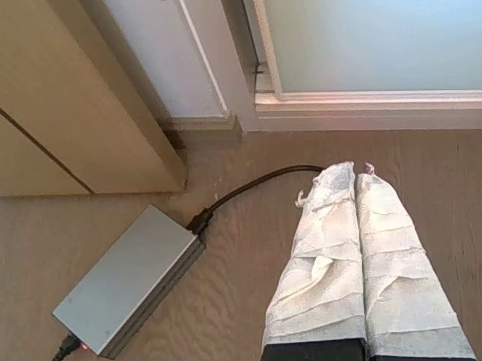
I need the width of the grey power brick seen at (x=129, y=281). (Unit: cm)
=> 11.6 cm
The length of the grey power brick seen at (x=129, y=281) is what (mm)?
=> 220 mm
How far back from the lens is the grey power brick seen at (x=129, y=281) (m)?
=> 0.715 m
